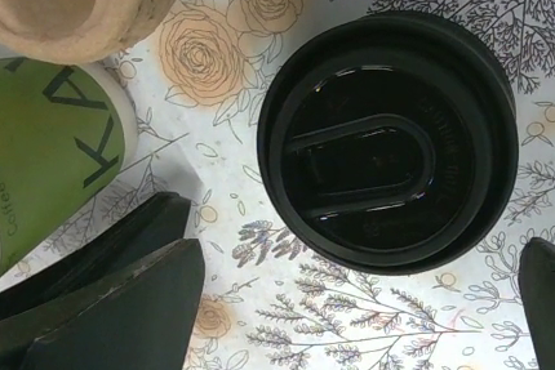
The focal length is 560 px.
> If I flick the black lid sideways toward whichever left-or-right border of the image is closest, does it go left or right?
right
> Is the black lid's pixel x-coordinate greater than half the image width?
yes
